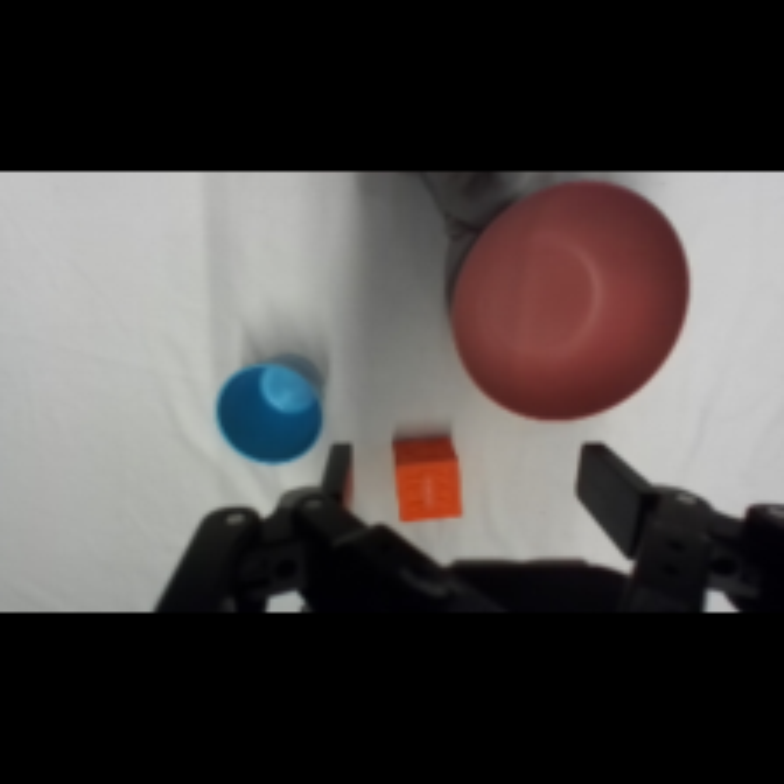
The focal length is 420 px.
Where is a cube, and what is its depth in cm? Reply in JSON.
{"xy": [425, 477], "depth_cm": 36.2}
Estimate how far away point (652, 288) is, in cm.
33.9
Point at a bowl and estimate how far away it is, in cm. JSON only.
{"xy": [568, 299], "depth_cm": 36.7}
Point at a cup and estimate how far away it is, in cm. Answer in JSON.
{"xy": [267, 414], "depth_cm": 38.3}
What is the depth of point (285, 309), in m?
0.368
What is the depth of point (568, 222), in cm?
33.3
